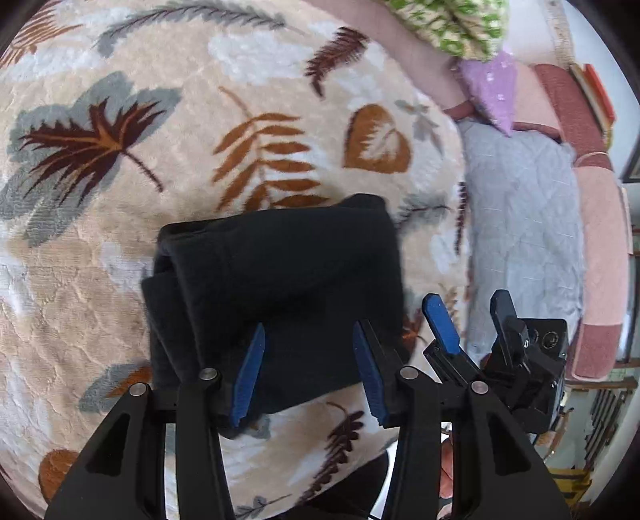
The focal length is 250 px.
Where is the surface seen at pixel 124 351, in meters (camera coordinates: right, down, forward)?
(-0.120, 0.059, 0.121)

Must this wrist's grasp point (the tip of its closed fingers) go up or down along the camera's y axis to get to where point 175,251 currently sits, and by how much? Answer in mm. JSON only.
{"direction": "up", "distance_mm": 40}

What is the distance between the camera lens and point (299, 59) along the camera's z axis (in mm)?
212

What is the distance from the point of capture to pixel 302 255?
13.5cm

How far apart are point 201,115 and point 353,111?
0.18 m

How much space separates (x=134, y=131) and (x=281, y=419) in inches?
10.35

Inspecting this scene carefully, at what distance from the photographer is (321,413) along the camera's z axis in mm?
214

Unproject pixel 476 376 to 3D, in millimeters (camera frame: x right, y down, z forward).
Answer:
(151, 102, 164)

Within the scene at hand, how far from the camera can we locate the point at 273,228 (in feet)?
0.43

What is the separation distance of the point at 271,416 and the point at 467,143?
66.4cm

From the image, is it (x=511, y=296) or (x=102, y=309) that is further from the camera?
(x=511, y=296)

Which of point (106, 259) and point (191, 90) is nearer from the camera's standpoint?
point (106, 259)

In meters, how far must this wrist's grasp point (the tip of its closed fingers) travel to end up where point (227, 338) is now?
0.04

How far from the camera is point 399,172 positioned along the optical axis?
30.6 centimetres

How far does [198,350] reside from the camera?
101 mm

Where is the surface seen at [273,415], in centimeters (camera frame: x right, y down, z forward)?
(-3.0, 13.5, 18.5)

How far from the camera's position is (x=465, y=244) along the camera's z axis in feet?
1.51

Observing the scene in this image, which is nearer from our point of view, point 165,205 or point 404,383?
point 404,383

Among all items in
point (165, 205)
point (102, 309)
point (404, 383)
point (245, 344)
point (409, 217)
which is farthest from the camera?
point (409, 217)

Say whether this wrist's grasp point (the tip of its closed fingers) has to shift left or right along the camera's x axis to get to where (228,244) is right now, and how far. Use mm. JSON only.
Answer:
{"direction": "left", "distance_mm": 38}

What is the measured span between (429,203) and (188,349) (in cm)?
38.1

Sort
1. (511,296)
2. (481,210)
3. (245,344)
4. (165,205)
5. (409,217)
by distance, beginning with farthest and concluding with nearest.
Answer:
(481,210) → (511,296) → (409,217) → (165,205) → (245,344)

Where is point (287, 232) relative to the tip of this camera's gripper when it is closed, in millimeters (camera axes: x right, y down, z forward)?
(-11, -51, 4)

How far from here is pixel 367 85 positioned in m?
0.28

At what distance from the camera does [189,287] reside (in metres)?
0.10

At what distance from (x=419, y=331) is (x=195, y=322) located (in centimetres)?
31.9

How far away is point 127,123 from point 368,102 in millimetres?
291
